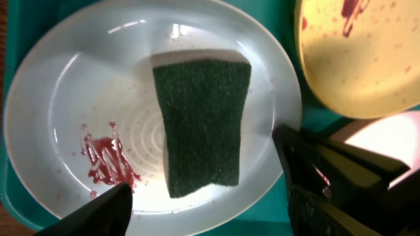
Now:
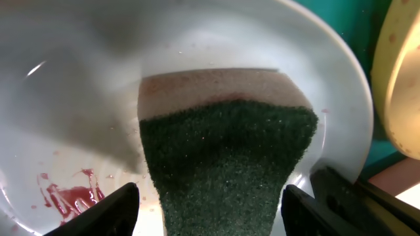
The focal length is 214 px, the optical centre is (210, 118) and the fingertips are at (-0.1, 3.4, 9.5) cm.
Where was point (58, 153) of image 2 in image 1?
[95, 108]
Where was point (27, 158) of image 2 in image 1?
[75, 111]
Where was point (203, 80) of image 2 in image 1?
[188, 53]
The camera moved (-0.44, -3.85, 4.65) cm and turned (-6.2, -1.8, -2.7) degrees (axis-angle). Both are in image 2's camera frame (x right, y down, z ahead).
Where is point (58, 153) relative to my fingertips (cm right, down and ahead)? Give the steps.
Same point in image 1: (95, 108)
Lens distortion: small
With the camera's turn undone = (95, 108) rotated by (6.2, 1.8, 2.7) degrees = (103, 80)
Disparity in y = 80 - 153 = -73 px
Pixels from centre = 80 - 118 = -38 px
Depth = (focal length * move down - pixels from centre * move ahead) / disparity = (214 * (-3.85) - (-38) * 4.65) / (-73) = (-823.9 - (-176.7)) / (-73) = -647.2 / (-73) = 8.9 cm
Right of the camera = (x - centre x) * depth / focal length = (58 - 210) * 8.9 / 214 = -6.3 cm
Down from the camera = (y - centre y) * depth / focal length = (153 - 118) * 8.9 / 214 = 1.5 cm
From the fingertips = (right, down, depth) - fingertips = (-6.3, 1.5, 8.9) - (-0.1, 3.4, 9.5) = (-6.2, -1.9, -0.6) cm
Would the fingertips close on that exact spot? no
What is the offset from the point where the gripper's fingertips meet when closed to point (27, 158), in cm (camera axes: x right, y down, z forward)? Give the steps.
Same point in image 1: (75, 111)
Lens distortion: small
With the camera's turn undone = (75, 111) rotated by (6.2, 1.8, 2.7) degrees = (84, 82)
Disparity in y = 82 - 158 = -76 px
Pixels from centre = 82 - 118 = -36 px
Depth = (focal length * move down - pixels from centre * move ahead) / disparity = (214 * (-3.85) - (-36) * 4.65) / (-76) = (-823.9 - (-167.4)) / (-76) = -656.5 / (-76) = 8.6 cm
Right of the camera = (x - centre x) * depth / focal length = (27 - 210) * 8.6 / 214 = -7.4 cm
Down from the camera = (y - centre y) * depth / focal length = (158 - 118) * 8.6 / 214 = 1.6 cm
From the fingertips = (right, down, depth) - fingertips = (-7.4, 1.6, 8.6) - (-0.1, 3.4, 9.5) = (-7.3, -1.8, -0.9) cm
Would the fingertips close on that exact spot? no
